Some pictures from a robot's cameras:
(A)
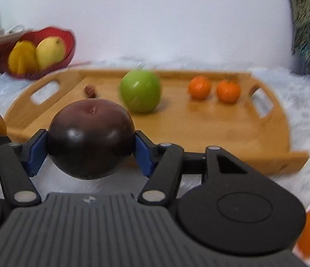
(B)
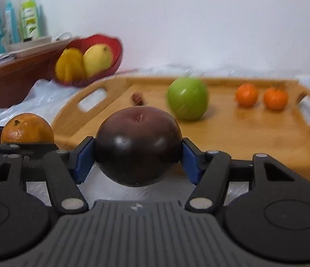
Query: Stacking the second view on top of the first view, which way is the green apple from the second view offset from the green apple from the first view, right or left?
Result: right
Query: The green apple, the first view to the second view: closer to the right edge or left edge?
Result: right edge
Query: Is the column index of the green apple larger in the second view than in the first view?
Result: yes
